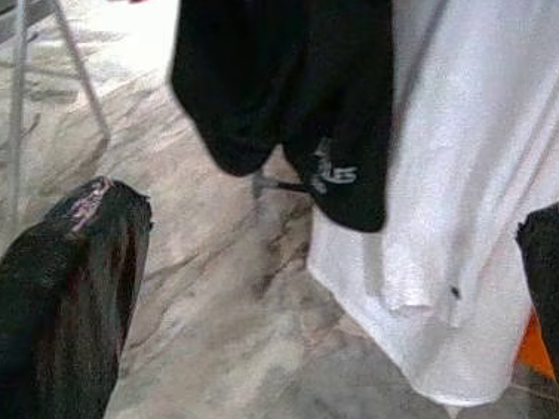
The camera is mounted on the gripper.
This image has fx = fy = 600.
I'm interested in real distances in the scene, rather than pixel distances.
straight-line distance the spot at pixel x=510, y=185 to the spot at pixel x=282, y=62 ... 27.2 cm.
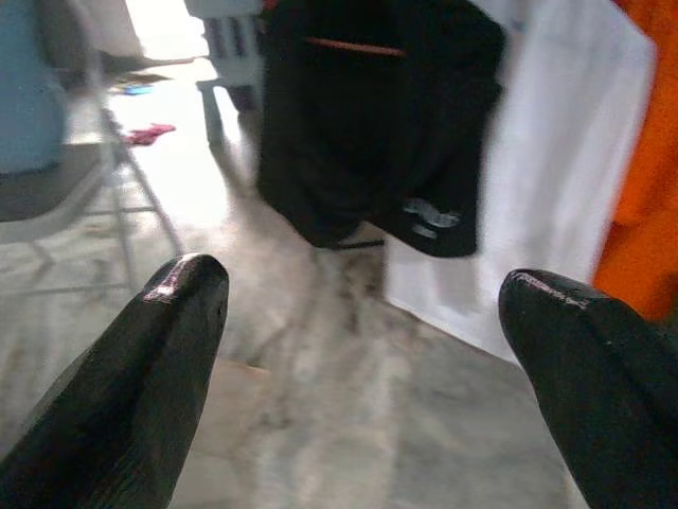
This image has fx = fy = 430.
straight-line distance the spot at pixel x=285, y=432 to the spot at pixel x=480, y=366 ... 44.0 cm.
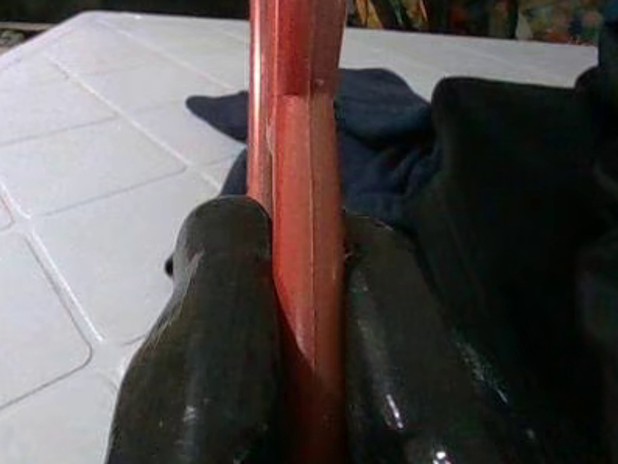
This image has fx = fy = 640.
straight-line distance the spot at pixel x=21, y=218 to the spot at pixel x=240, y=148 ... 15.8 cm.
